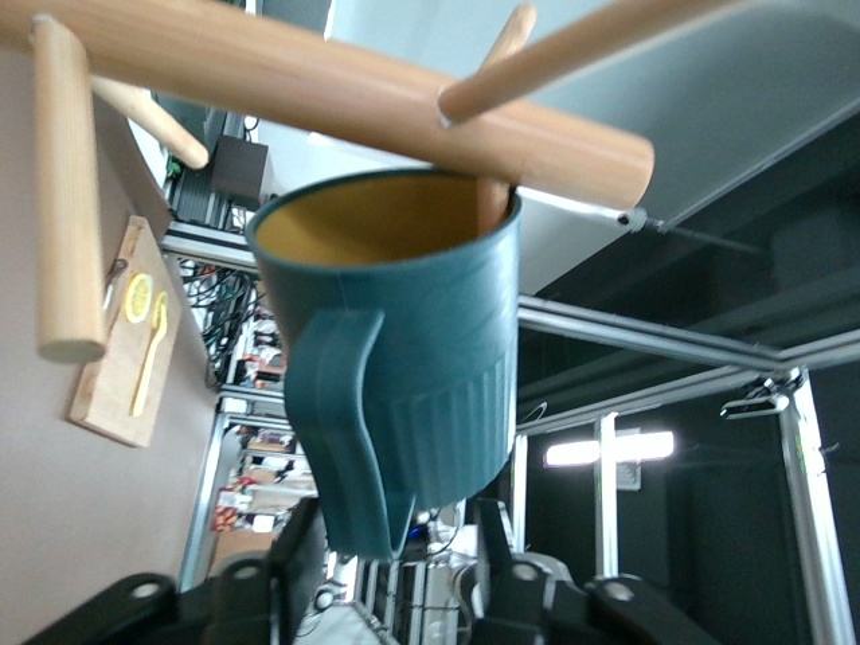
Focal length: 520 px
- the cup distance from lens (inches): 4.9
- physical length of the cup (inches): 4.2
